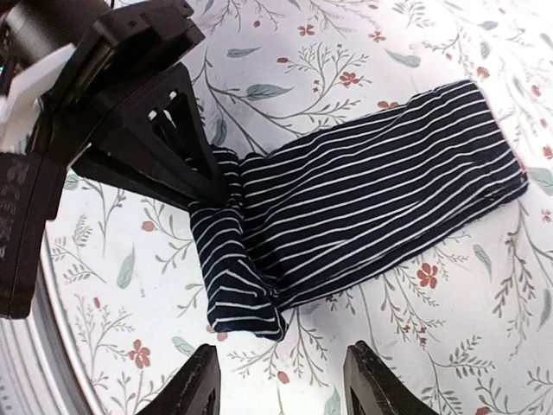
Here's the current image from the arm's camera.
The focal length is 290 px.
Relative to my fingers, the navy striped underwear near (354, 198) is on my right.
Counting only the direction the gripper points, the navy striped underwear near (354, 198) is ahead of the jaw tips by 0.08 m.
